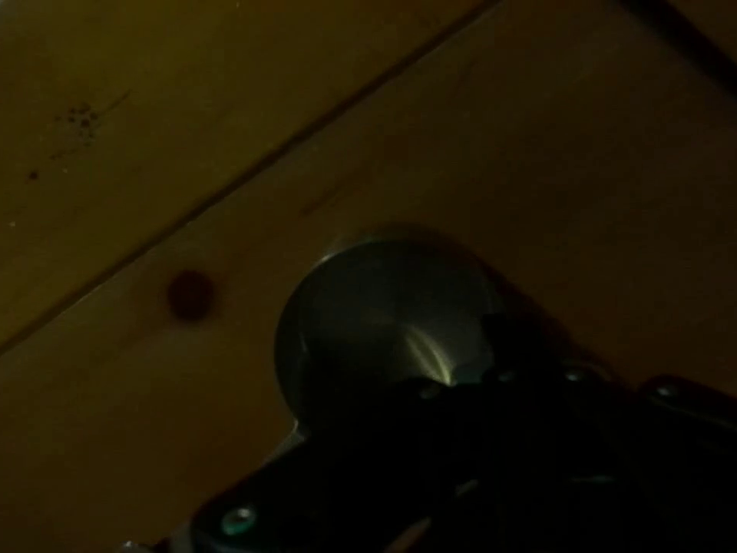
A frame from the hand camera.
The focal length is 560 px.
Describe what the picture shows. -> A dim view of a brown wooden plank surface with a round, shiny metal object near the center, partly hidden by the dark gripper at the bottom right.
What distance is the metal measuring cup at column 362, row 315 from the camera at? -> 17.3cm.
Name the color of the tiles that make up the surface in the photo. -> It's brown wooden planks, not tiles.
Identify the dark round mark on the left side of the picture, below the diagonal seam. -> A knot in the wood.
